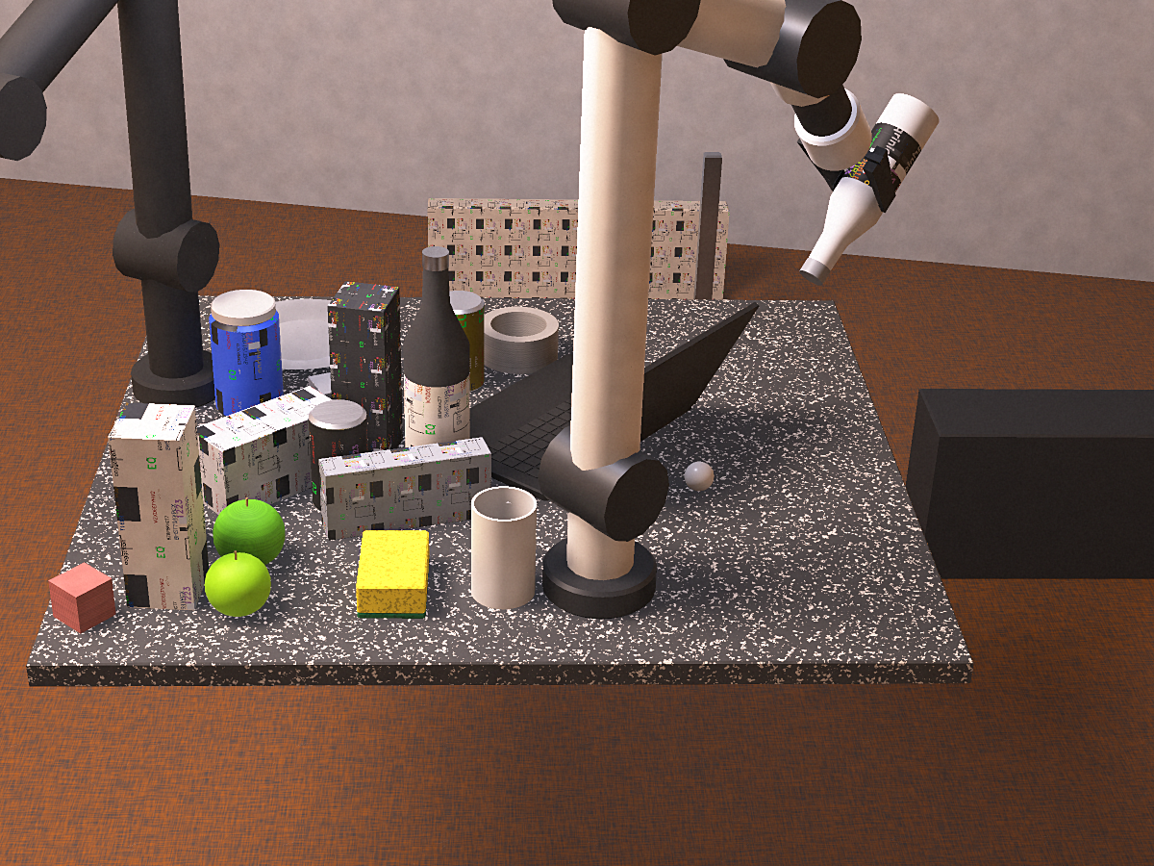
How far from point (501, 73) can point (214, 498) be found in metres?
2.78

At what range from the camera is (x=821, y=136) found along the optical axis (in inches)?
73.81

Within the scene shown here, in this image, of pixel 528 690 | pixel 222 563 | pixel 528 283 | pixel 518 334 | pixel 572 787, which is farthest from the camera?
pixel 528 283

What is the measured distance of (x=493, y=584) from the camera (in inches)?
75.84

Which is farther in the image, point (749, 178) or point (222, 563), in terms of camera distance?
point (749, 178)

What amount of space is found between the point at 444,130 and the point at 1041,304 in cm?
160.2

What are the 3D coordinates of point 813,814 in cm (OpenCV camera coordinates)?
(37.3, 60.2, 285.5)

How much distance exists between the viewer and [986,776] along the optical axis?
9.671 ft

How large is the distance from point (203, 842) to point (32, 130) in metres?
1.26

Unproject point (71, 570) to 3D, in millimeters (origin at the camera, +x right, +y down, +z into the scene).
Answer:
(-532, 144, 1901)

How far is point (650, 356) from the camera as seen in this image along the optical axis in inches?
97.14

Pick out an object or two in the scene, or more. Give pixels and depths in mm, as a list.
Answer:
- box (258, 451): 2064 mm

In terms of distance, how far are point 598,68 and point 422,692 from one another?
65.17 inches

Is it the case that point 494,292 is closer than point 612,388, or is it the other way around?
point 612,388

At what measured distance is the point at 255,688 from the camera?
10.139ft

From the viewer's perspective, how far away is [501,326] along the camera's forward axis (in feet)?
8.10

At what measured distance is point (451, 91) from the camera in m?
4.71

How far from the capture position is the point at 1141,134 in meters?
4.48
